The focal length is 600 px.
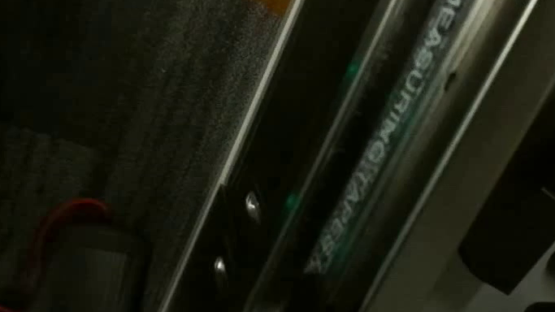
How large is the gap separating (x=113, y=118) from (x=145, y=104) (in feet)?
0.18

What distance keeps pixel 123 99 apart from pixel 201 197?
21.8 centimetres

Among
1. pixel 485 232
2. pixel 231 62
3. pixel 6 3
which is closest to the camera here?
pixel 485 232

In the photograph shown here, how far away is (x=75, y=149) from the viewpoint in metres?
1.02

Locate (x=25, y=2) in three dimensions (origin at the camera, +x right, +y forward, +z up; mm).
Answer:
(-341, 917, 208)

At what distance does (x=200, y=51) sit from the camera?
3.257 feet

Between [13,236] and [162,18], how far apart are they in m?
0.44

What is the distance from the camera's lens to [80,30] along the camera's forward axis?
37.21 inches

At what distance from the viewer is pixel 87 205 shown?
3.495 ft

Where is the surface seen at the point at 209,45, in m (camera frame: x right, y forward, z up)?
(-0.103, 0.992, 0.172)

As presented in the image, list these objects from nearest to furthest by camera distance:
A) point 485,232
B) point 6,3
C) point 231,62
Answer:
point 485,232, point 6,3, point 231,62

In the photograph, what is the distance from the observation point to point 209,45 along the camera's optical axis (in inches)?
39.00

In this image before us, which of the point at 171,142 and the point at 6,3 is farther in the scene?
the point at 171,142

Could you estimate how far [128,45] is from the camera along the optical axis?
3.173ft

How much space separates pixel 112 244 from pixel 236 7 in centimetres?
44.7

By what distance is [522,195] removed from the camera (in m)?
0.20

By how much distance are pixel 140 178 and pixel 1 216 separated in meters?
0.22

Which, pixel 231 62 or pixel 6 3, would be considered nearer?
pixel 6 3

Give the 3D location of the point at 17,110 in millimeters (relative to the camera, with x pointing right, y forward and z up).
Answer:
(-381, 976, 65)

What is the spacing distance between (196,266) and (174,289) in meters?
0.09

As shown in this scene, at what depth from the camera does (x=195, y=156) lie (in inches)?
42.11

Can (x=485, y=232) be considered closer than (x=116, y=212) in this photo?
Yes

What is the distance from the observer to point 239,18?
98.2cm
